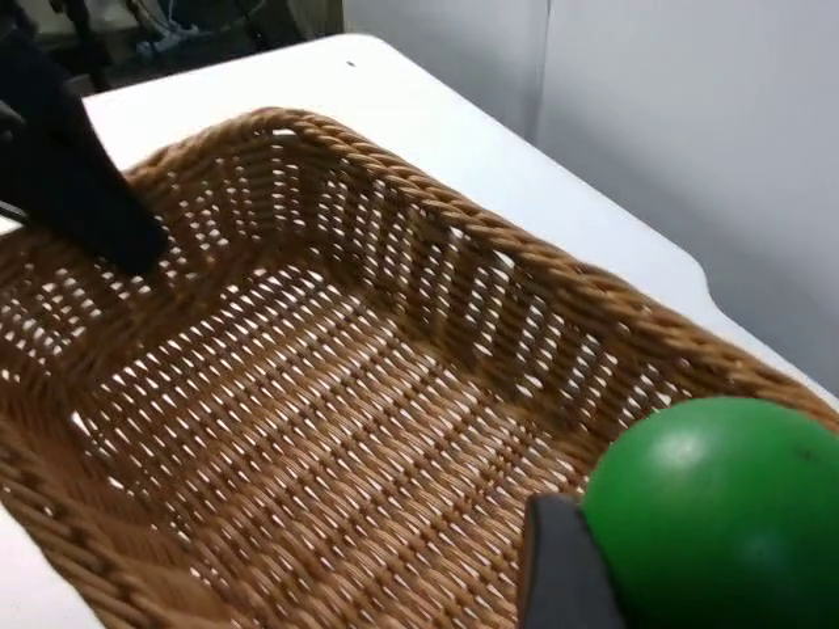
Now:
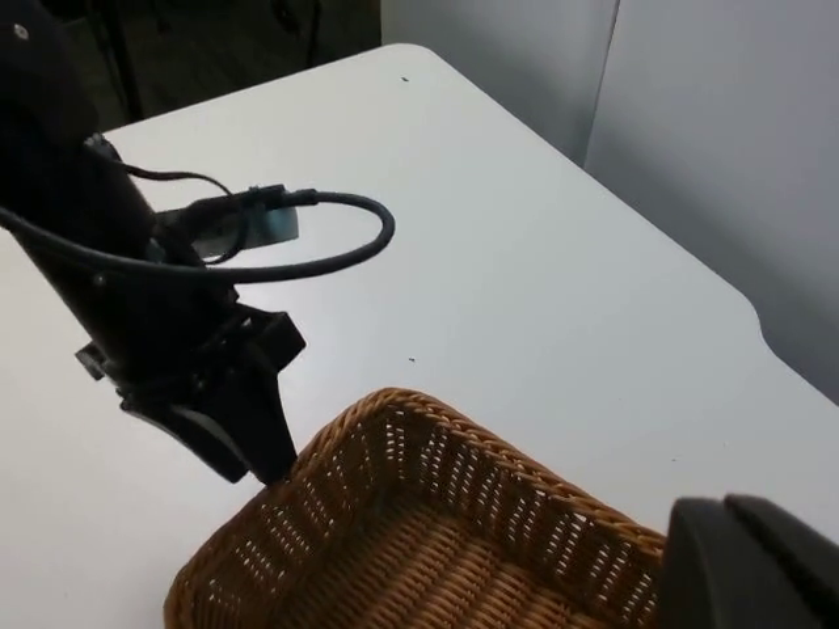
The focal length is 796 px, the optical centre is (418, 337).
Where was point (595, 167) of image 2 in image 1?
[547, 145]
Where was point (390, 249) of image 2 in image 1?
hidden
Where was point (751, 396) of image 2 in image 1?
hidden
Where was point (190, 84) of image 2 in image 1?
hidden
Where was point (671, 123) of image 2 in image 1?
[614, 84]
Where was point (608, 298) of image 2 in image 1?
hidden
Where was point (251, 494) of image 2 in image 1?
hidden
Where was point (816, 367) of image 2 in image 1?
[775, 329]
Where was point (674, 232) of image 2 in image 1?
[625, 202]
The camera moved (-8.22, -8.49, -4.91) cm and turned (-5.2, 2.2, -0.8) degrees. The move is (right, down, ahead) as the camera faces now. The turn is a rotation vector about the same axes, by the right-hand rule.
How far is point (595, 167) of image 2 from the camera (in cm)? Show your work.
Match in image 1: (547, 145)
Lens distortion: small
Corrected for the turn = (547, 145) rotated by (5.2, -2.2, 0.8) degrees = (522, 70)
Shift in y = 70 - 167 = -97 px
Pixels from centre = 70 - 337 = -267 px
Depth = (focal length * move down - pixels from centre * move ahead) / shift = (796 * (-8.49) - (-267) * (-4.91)) / (-97) = (-6758.04 - 1310.97) / (-97) = -8069.01 / (-97) = 83.2 cm
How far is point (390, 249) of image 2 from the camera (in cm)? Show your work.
Match in image 1: hidden, so can't triangulate
Depth ≈ 66.6 cm
